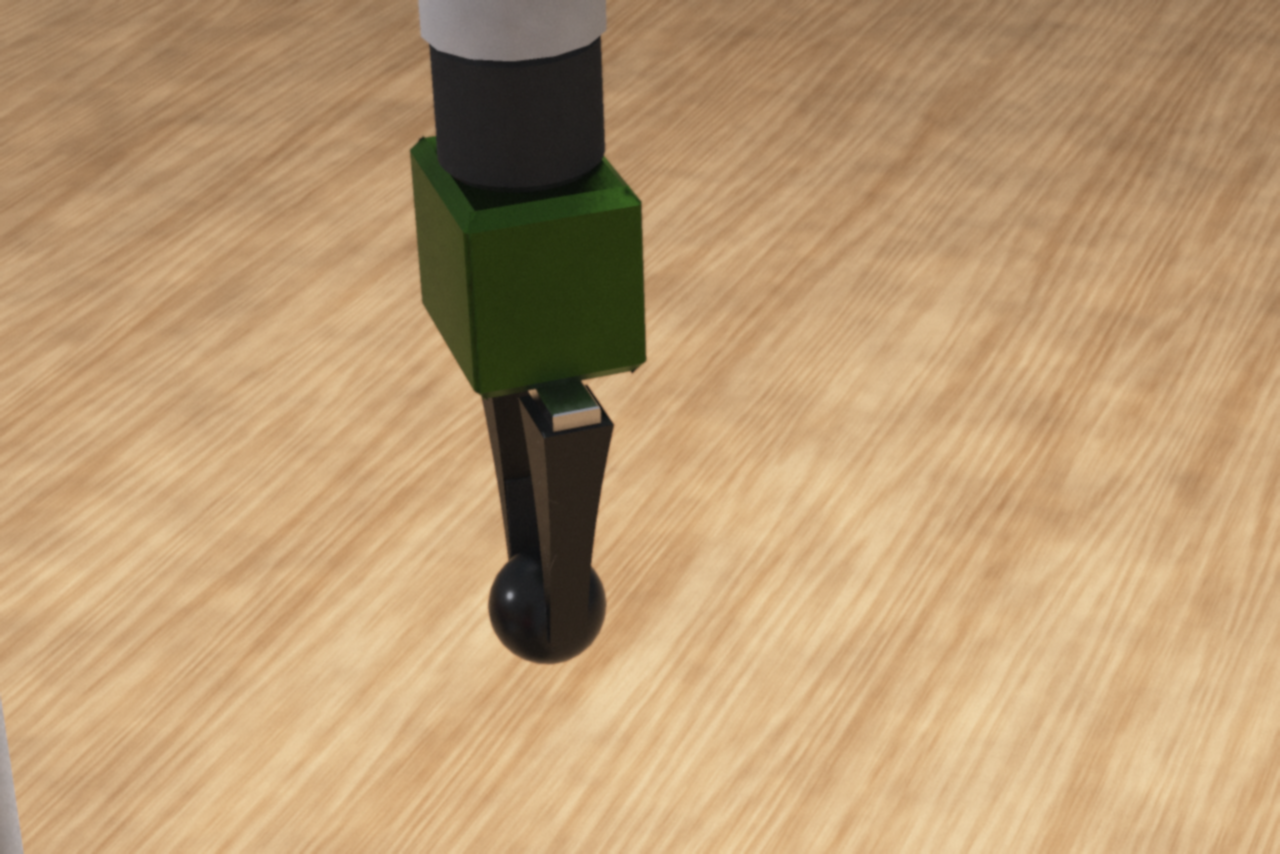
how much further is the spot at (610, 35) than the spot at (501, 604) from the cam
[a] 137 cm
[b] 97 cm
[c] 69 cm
[b] 97 cm
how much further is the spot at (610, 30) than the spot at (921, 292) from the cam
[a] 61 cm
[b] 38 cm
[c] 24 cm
[b] 38 cm
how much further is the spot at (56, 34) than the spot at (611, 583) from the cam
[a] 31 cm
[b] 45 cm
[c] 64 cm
[c] 64 cm
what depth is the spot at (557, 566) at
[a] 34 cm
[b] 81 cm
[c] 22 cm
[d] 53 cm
[b] 81 cm
